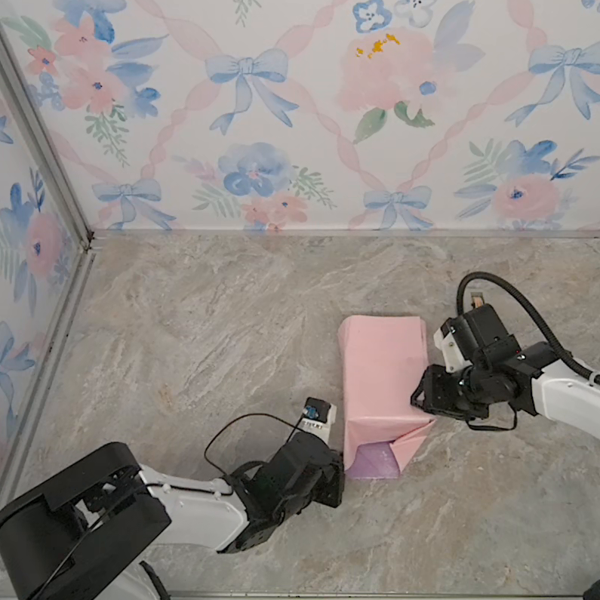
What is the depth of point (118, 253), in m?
1.217
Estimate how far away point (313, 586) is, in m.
0.800
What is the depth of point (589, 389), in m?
0.584
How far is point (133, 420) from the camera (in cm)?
96.4
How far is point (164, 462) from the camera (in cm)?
91.7
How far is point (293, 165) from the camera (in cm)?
116.1
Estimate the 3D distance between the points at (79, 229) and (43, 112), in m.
0.276
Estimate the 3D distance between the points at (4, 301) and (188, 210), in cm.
40.9
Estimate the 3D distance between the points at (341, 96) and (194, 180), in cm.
35.6
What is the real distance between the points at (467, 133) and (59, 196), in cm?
83.4
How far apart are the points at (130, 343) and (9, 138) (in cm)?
42.4
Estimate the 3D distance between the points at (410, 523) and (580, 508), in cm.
26.7
